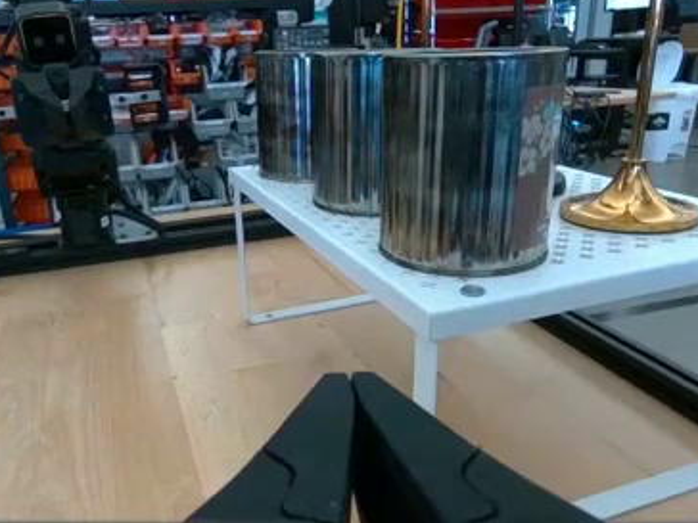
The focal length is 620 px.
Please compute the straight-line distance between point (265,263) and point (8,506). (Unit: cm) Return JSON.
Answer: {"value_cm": 40.6}
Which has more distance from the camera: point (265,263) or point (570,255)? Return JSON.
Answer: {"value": "point (265,263)"}
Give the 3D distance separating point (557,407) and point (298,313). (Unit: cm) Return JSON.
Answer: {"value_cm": 23.5}
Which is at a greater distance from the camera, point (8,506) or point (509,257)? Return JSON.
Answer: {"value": "point (8,506)"}
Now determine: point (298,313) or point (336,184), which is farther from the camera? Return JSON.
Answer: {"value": "point (298,313)"}
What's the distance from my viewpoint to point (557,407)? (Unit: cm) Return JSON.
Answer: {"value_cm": 42.3}
